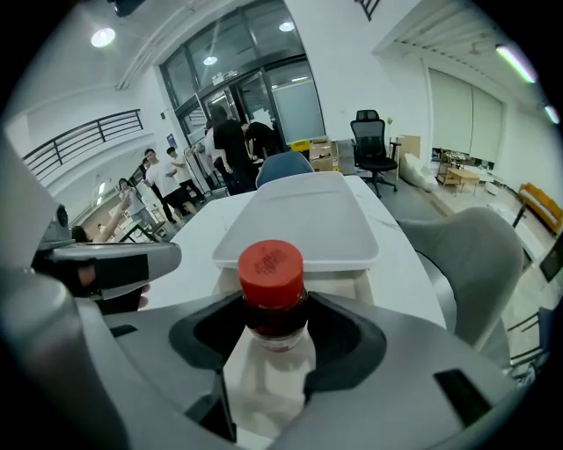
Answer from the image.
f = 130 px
From where this photo was taken, how far away is point x=238, y=166? Use cm. 153.6 cm
Could you estimate how far the bottle at x=273, y=289 is from the camera? Use cm. 10.1 cm
Give me the direct distance from the bottle at x=273, y=289 to point x=238, y=166. Use cm. 172.4 cm
